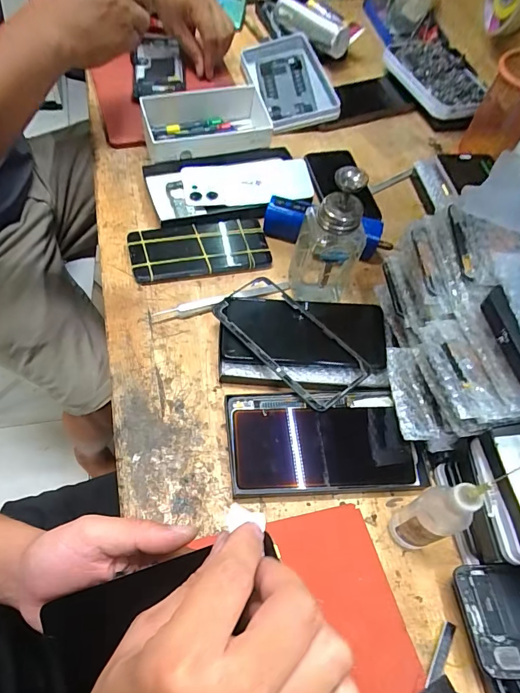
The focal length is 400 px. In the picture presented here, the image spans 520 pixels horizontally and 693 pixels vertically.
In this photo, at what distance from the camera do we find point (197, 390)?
15.24 inches

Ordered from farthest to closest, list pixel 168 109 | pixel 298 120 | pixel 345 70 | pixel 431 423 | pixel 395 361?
pixel 345 70, pixel 298 120, pixel 168 109, pixel 395 361, pixel 431 423

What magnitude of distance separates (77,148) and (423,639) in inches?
33.71

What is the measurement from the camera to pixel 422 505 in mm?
308

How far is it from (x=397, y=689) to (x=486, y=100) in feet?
2.159

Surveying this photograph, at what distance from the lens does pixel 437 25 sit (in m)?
0.749

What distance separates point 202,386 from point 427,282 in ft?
0.692

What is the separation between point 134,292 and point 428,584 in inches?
15.57

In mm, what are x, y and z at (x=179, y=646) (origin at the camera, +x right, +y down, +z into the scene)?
(-30, 112, 124)

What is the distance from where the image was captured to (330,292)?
18.41 inches

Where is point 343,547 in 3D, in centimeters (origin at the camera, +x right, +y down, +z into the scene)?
(6.7, 16.9, 31.0)

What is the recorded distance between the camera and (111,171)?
55.4 cm

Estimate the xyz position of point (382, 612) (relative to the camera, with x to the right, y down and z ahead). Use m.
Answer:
(0.094, 0.209, 0.283)

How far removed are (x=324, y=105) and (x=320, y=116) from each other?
0.011m

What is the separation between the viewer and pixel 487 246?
0.343 m

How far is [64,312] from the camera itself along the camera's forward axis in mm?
647

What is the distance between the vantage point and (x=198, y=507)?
0.318 m

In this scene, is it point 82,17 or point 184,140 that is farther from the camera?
point 184,140

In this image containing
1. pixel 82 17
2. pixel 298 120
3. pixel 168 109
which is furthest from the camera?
pixel 298 120

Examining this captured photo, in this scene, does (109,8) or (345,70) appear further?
(345,70)

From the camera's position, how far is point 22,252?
25.34 inches

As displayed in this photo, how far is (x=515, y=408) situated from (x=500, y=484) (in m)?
0.064

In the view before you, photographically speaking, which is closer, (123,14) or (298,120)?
(123,14)
